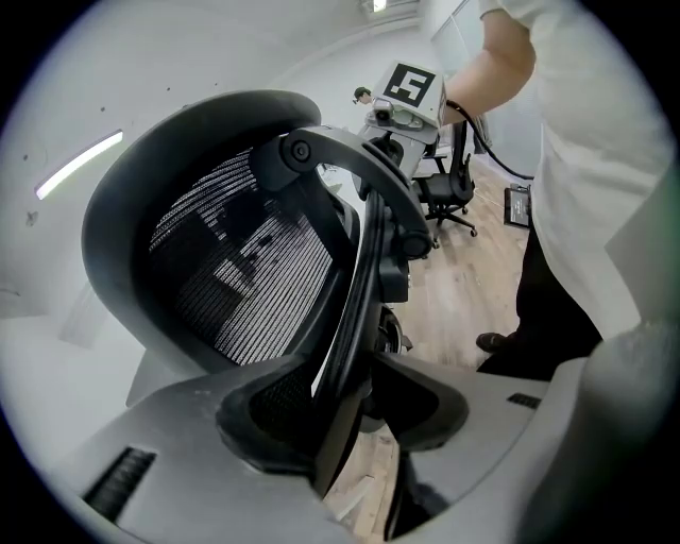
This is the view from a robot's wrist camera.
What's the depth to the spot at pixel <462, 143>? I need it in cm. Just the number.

76.9

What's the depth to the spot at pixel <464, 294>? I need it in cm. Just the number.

99.8

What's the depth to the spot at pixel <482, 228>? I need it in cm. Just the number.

123.9

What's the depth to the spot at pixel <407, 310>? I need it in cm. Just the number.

114.2

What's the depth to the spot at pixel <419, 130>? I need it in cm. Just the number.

17.3

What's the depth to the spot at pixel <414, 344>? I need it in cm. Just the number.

96.7

